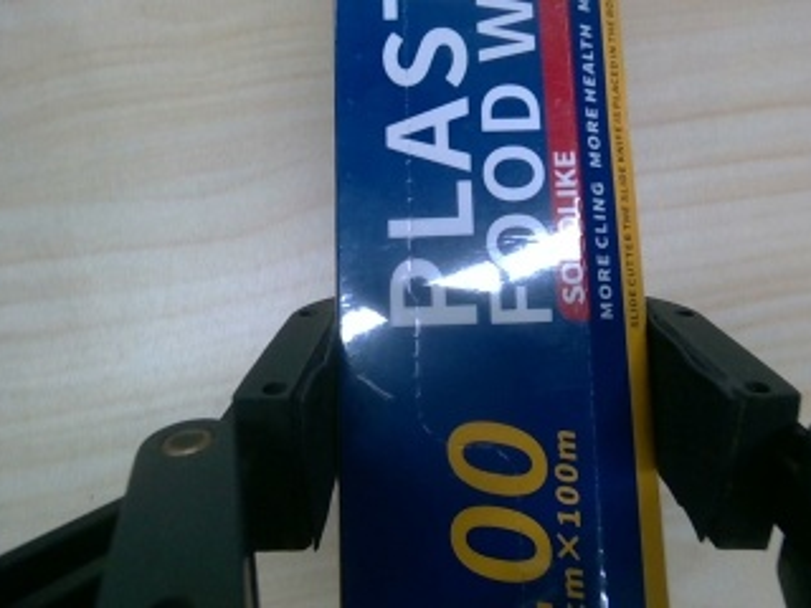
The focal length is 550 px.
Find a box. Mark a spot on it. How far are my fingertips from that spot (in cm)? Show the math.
Where the fingertips would meet: pixel (488, 335), depth ~ 11.2 cm
Box: pixel (500, 490), depth ~ 7.5 cm
Forward = object depth - fingertip depth = 7.5 - 11.2 = -3.7 cm
Right of the fingertips ~ -0.2 cm
Down from the fingertips ~ 1.9 cm
Straight-line distance = sqrt(forward**2 + right**2 + down**2) = sqrt((-3.7)**2 + (-0.2)**2 + 1.9**2) = 4.2 cm
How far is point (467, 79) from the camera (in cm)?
8.5
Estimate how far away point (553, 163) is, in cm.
8.3
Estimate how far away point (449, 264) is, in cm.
8.0
